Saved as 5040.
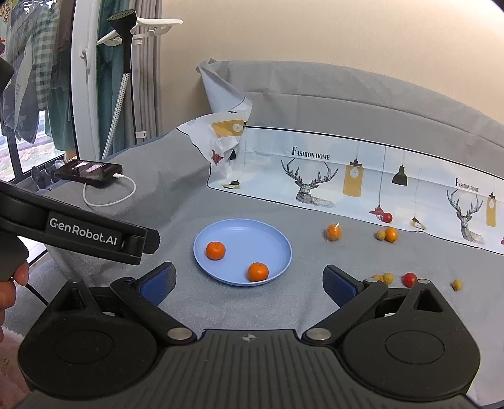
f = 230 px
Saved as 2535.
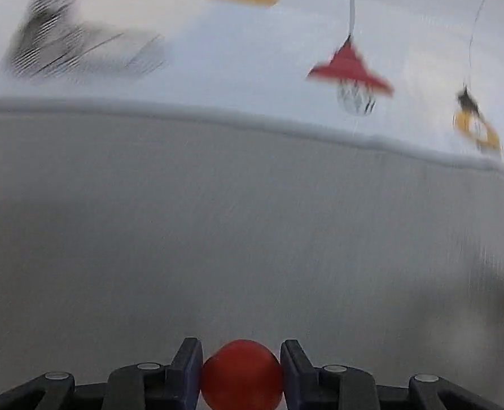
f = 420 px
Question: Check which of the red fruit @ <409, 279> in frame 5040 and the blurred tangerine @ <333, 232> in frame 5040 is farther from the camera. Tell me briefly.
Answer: The farther one is the blurred tangerine.

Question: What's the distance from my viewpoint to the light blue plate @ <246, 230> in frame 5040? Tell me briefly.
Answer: The depth is 0.532 m.

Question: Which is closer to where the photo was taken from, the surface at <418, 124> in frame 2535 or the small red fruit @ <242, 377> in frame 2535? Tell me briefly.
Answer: the small red fruit @ <242, 377> in frame 2535

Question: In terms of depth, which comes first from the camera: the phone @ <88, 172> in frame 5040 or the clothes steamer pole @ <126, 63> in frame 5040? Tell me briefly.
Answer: The phone is closer to the camera.

